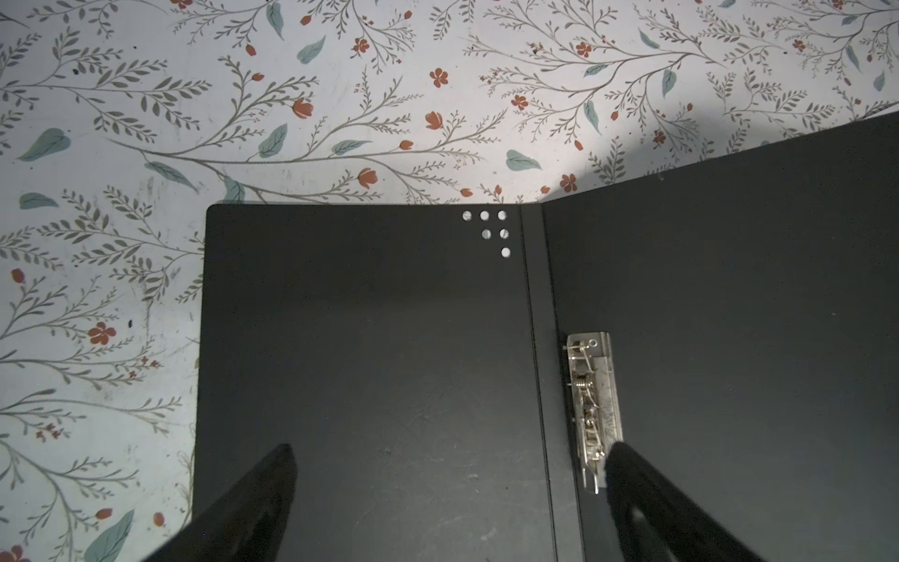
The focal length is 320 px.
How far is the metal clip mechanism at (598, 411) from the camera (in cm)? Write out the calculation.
Actual span ~ 3.0 cm
Opposite edges: (574, 415), (618, 409)
Apparent span = sqrt((618 - 574)**2 + (415 - 409)**2) = 44 px
Distance from the camera = focal length * actual span / apparent span = 320 * 3.0 / 44 = 21.8 cm
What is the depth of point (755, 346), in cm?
19.2
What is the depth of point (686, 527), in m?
0.064
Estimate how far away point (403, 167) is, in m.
0.257
